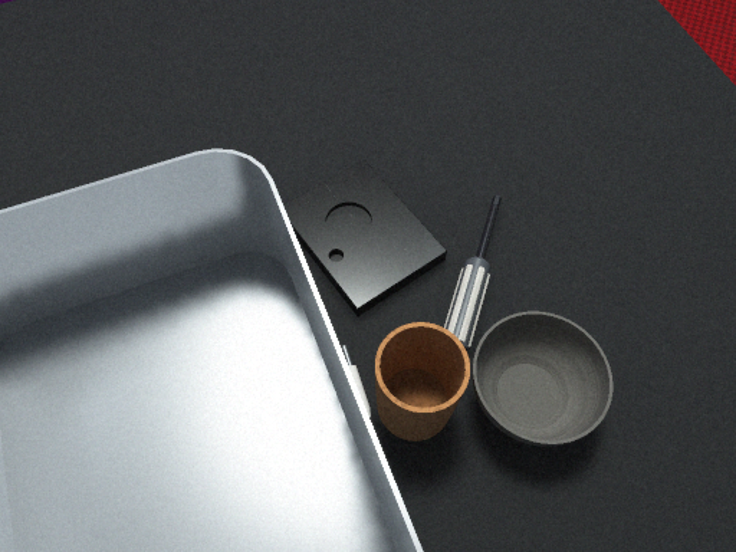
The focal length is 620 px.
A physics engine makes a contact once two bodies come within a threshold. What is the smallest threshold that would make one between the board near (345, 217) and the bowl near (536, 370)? 80 mm
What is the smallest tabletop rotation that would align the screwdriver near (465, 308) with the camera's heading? 19 deg
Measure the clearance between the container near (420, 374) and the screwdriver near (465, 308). 18 mm
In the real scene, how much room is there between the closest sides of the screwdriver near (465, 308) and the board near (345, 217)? 16 mm
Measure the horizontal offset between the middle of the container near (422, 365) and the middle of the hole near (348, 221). 155 mm
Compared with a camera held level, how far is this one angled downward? 62 deg
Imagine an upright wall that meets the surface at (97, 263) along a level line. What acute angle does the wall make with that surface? 0 deg
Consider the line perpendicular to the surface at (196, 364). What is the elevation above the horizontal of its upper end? 90 deg
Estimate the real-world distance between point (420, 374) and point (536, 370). 85 mm
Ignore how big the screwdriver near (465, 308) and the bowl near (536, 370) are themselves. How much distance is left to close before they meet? 14 mm
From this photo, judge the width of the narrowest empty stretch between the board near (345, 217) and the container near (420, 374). 53 mm
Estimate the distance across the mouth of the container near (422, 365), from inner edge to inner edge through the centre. 52 mm
